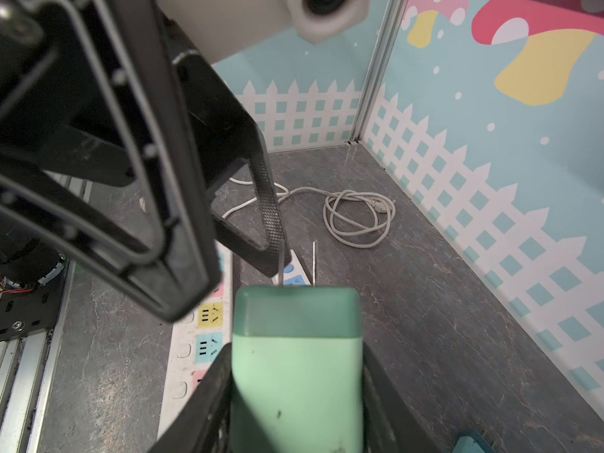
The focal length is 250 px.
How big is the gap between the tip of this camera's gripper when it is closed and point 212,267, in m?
0.06

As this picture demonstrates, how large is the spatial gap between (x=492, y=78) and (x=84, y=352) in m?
0.78

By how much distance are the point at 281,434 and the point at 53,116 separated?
0.335 ft

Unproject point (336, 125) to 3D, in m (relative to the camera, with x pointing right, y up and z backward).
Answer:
(0.107, 0.304, -0.802)

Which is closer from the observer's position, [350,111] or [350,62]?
[350,62]

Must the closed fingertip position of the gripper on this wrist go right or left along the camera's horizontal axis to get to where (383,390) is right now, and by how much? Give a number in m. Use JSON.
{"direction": "right", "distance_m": 0.026}

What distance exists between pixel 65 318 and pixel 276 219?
41.9 cm

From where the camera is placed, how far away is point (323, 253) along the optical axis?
501 millimetres

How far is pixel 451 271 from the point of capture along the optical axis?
52.1cm

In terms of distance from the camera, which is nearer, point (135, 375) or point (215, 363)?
point (215, 363)

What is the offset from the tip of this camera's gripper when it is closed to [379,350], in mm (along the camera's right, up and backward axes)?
(122, -132, -307)

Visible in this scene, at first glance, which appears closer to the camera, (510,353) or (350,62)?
(510,353)

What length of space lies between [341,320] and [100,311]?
0.44 metres

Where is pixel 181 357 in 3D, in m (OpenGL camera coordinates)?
(-0.156, -0.157, -0.328)

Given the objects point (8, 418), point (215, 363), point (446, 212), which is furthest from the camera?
point (446, 212)

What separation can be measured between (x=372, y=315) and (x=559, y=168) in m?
0.37

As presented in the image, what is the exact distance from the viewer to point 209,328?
13.98 inches

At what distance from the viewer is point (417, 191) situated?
0.68 m

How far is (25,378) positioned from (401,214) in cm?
68.4

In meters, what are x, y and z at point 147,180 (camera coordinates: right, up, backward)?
(-0.033, 0.009, -0.053)

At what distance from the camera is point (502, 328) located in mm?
457

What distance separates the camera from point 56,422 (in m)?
0.30

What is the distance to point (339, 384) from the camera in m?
0.08

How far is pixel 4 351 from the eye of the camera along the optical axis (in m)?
0.33

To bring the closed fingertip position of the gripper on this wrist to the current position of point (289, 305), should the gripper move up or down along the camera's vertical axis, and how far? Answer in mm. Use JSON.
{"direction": "up", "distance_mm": 24}

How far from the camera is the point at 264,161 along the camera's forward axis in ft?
0.46

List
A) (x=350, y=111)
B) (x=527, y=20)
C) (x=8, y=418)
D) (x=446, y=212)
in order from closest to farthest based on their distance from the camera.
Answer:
(x=8, y=418), (x=527, y=20), (x=446, y=212), (x=350, y=111)
